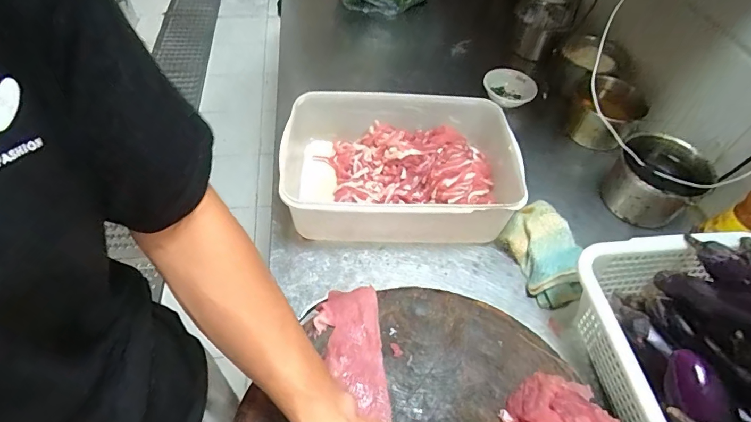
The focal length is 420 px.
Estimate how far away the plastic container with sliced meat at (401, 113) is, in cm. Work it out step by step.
Edge pixels: (277, 167), (525, 174)
Physical size: about 43.1 cm
Size in pixels = sqrt((525 - 277)^2 + (174 - 167)^2) = 248 px
Depth = focal length * physical size / size in pixels = 420 * 43.1 / 248 = 73.0 cm
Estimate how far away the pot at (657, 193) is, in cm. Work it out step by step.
Edge pixels: (682, 140), (631, 224)
Physical size: about 17.5 cm
Size in pixels = sqrt((682 - 631)^2 + (224 - 140)^2) = 98 px
Depth = focal length * physical size / size in pixels = 420 * 17.5 / 98 = 75.0 cm
